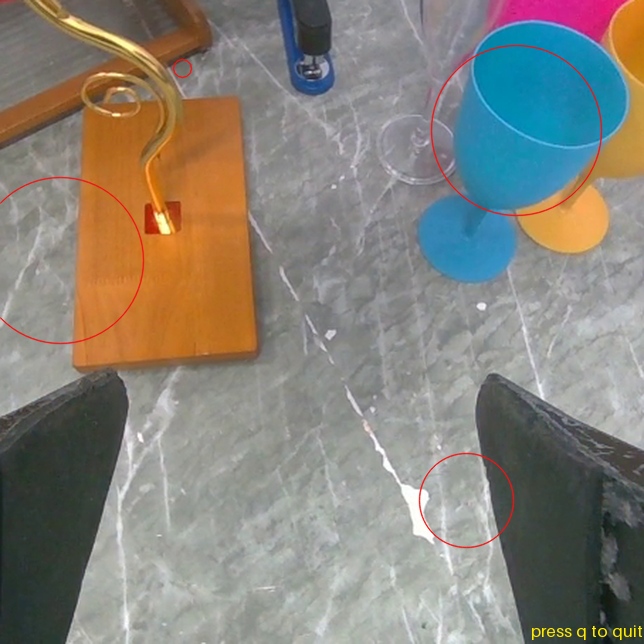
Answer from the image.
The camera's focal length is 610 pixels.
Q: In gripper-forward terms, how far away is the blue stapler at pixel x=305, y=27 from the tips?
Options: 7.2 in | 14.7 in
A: 14.7 in
